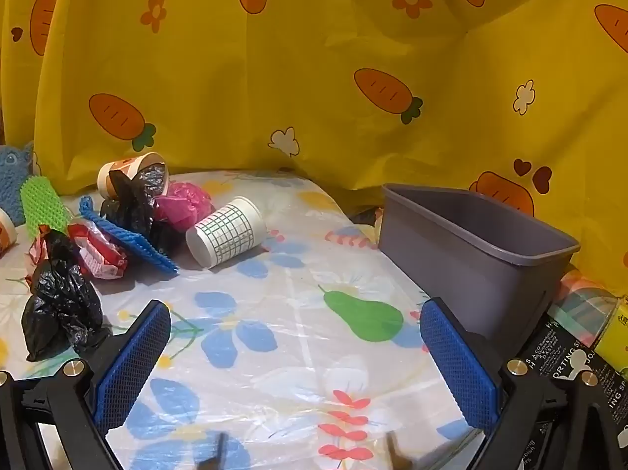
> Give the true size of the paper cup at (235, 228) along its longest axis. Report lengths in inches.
~3.6 inches.
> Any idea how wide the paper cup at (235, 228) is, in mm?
~56 millimeters.
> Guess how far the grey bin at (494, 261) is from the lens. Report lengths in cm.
~22.1 centimeters.
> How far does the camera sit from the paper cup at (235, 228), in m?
~0.338 meters.
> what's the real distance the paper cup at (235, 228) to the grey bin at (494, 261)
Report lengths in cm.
~26.6 centimeters.
